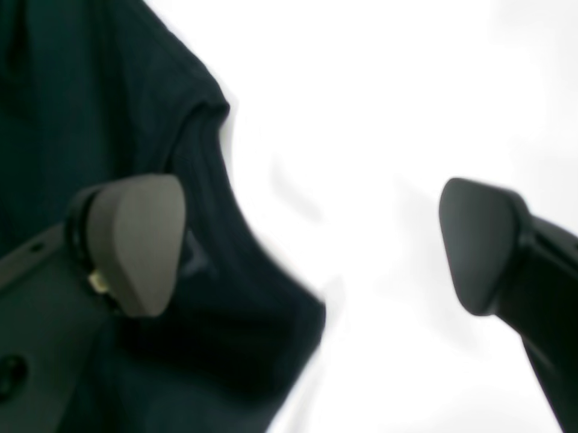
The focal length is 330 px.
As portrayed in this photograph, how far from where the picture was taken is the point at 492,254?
0.069 metres

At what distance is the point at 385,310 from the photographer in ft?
0.525

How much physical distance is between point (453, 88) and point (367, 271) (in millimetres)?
101

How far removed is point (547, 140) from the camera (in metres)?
0.143

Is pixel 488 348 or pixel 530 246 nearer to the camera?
pixel 530 246

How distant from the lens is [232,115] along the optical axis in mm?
192

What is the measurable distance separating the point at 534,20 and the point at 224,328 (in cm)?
20.6

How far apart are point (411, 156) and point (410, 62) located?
5.1cm

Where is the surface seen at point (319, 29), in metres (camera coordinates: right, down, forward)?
(0.018, -0.107, 0.188)

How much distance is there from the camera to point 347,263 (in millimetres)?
168

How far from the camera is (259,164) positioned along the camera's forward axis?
19.1cm

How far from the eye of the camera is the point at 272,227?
175 millimetres

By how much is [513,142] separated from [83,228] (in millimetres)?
170

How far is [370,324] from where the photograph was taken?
0.530ft

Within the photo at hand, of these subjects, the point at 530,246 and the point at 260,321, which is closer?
the point at 530,246

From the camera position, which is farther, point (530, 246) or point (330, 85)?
point (330, 85)

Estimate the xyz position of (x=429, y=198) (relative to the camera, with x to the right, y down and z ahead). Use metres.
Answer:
(0.069, -0.009, 0.158)

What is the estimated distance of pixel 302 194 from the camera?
0.592ft

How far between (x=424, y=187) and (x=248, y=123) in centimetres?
10.5

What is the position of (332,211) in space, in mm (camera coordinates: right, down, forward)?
(23, -3, 174)

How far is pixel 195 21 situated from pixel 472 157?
7.51 inches
